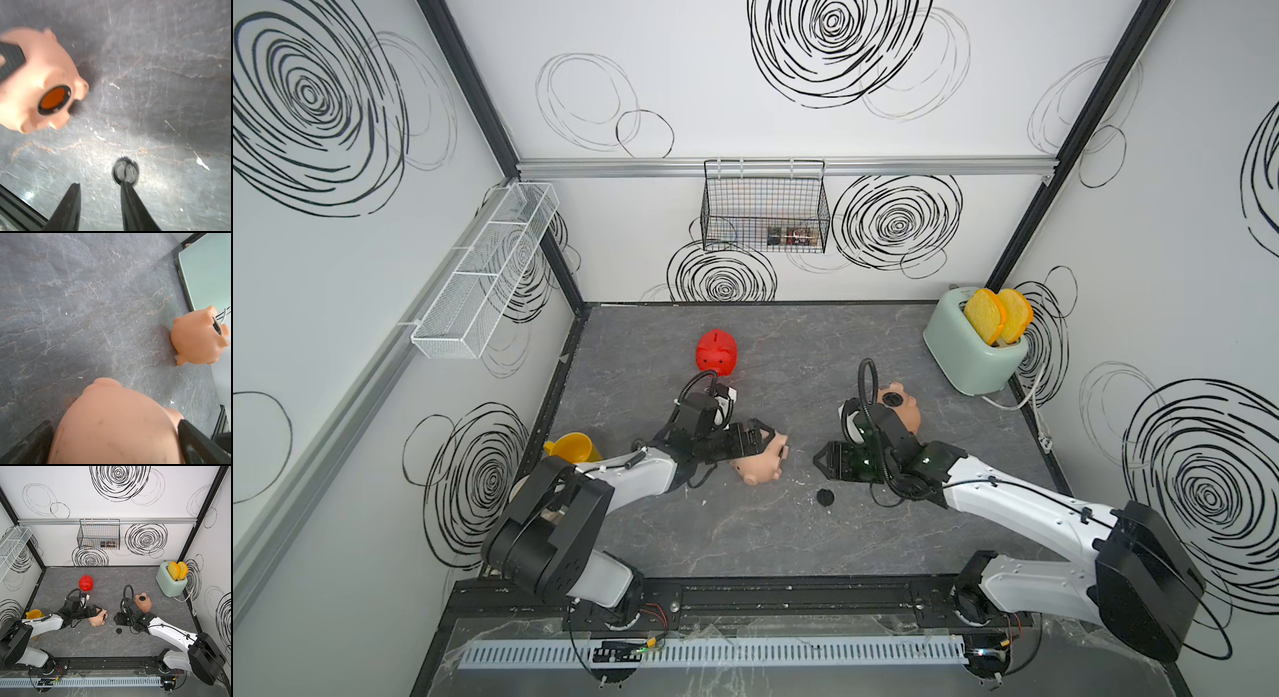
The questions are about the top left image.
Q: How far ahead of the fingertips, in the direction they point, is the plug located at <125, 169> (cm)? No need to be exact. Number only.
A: 7
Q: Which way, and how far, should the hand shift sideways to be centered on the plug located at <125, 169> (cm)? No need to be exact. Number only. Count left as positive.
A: -3
